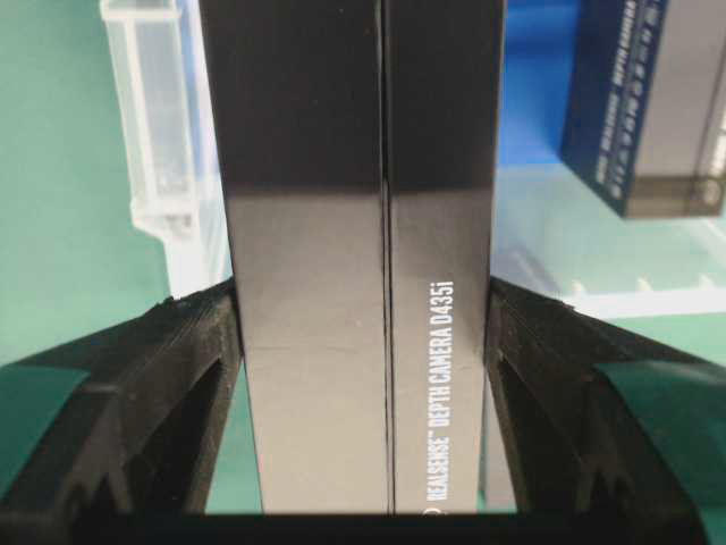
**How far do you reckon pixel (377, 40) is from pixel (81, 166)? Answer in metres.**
0.332

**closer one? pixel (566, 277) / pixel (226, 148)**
pixel (226, 148)

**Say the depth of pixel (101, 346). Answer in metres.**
0.114

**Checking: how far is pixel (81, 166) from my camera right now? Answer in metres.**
0.419

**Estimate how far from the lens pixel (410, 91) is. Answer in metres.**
0.133

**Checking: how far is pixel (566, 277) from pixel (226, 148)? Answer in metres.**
0.237

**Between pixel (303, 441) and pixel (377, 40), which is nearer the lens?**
pixel (377, 40)

